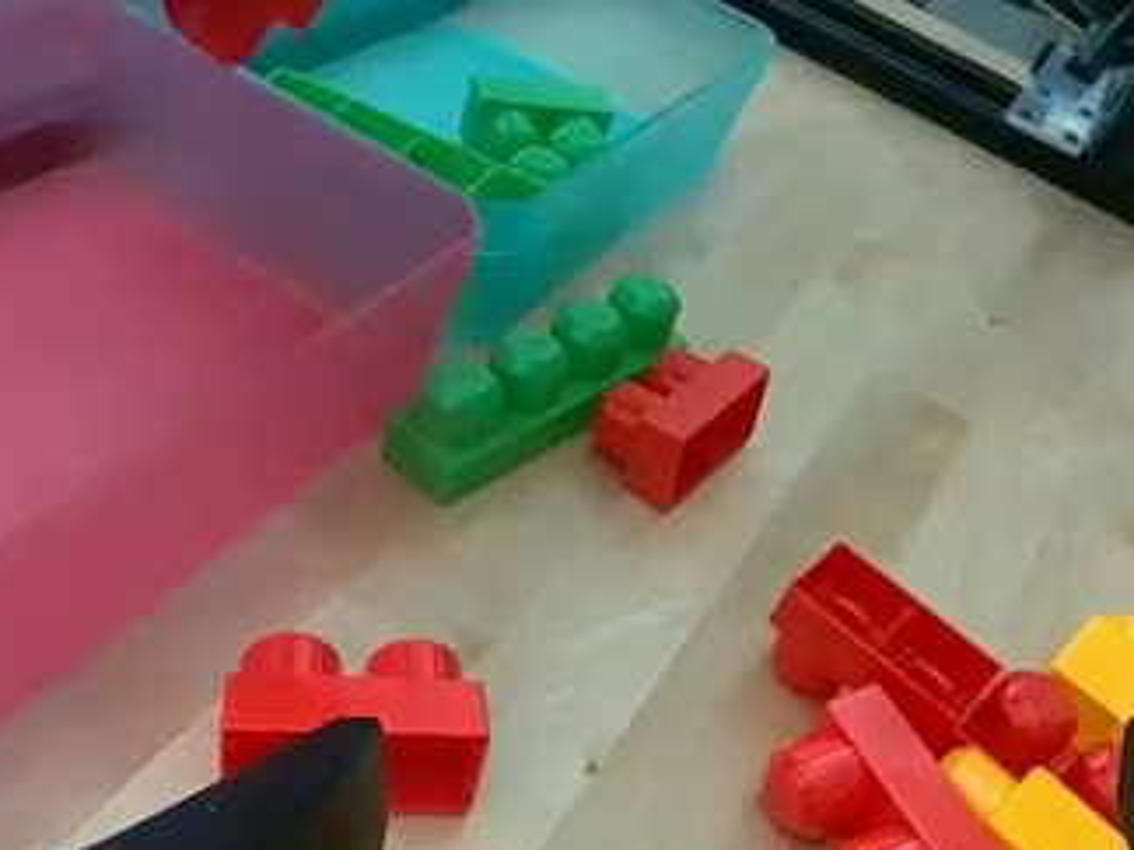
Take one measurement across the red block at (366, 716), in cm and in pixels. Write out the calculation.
Physical size ≈ 6.5 cm
Edges: (225, 688), (489, 741)
Size in the image = √((489 − 225)² + (741 − 688)²) = 269 px
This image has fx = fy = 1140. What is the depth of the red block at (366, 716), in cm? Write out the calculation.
Distance from the camera = focal length × physical size / size in the image = 1140 × 6.5 / 269 = 27.5 cm
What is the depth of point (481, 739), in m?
0.28
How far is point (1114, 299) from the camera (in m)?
0.61
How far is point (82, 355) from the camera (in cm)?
37.2
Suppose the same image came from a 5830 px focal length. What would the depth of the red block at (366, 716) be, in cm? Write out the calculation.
Distance from the camera = focal length × physical size / size in the image = 5830 × 6.5 / 269 = 140.9 cm
